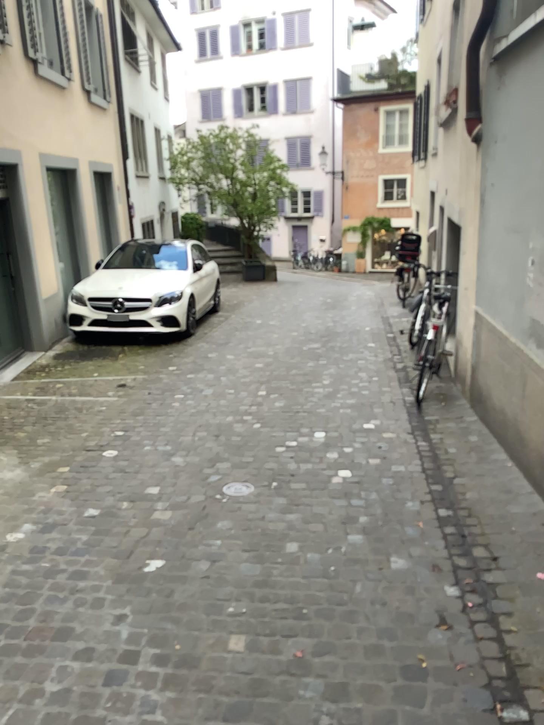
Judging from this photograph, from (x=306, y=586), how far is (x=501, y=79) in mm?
3406

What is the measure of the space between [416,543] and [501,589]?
1.57 feet

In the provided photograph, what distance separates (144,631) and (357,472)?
1816 mm

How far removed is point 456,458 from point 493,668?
6.26 feet

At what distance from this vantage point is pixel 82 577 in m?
2.69

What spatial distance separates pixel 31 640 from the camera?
2281 millimetres

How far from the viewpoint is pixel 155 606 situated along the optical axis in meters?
2.47

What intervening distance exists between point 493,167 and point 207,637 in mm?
3572

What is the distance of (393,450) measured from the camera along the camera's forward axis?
13.5 feet

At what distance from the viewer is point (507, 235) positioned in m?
3.99

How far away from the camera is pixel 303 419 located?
485 cm

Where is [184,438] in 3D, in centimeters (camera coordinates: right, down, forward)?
(-66, 64, 448)

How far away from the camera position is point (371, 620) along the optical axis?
2.36 metres

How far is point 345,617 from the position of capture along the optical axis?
93.7 inches

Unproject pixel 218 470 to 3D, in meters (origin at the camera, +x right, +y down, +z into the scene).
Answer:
(-0.34, 0.76, 3.87)

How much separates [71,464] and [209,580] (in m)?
1.79

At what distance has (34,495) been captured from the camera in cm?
357

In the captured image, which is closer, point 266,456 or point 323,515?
point 323,515

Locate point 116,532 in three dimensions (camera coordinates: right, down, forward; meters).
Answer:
(-0.81, 0.93, 3.09)

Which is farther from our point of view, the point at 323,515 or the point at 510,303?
the point at 510,303
